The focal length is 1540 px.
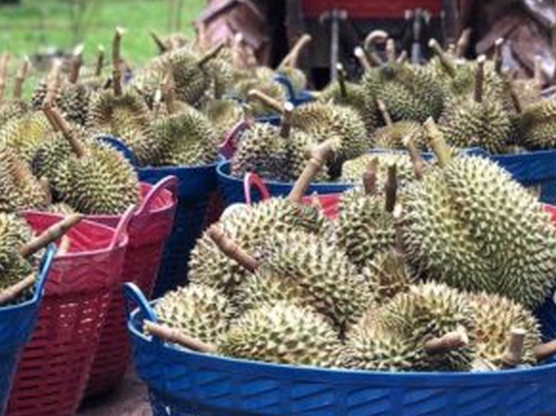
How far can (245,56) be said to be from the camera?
651 cm

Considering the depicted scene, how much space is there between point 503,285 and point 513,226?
0.38 feet

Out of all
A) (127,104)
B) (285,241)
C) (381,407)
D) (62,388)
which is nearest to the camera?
(381,407)

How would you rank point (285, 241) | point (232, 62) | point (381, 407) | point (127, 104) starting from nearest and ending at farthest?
point (381, 407) → point (285, 241) → point (127, 104) → point (232, 62)

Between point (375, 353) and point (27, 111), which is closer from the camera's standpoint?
point (375, 353)

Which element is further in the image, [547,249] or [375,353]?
[547,249]

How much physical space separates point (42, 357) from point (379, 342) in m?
1.08

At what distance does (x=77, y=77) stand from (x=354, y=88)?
0.89m

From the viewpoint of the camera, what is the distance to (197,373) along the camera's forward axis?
8.14 feet

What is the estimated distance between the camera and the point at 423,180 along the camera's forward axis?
10.1 ft

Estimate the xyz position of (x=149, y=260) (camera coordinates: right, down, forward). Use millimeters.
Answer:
(-332, 136, 3975)

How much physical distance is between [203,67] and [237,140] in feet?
2.51

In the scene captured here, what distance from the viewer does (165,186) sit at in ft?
13.4

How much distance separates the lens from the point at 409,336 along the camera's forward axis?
102 inches

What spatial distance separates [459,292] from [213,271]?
1.73ft

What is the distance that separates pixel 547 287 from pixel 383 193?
0.42m

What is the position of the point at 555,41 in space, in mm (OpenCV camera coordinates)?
(1458, -882, 8198)

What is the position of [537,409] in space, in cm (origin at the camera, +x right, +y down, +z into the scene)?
(41, 32, 245)

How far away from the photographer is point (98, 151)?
394 cm

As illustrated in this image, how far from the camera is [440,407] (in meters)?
2.37

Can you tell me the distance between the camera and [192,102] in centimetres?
529

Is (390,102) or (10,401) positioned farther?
(390,102)

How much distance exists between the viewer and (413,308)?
8.61ft
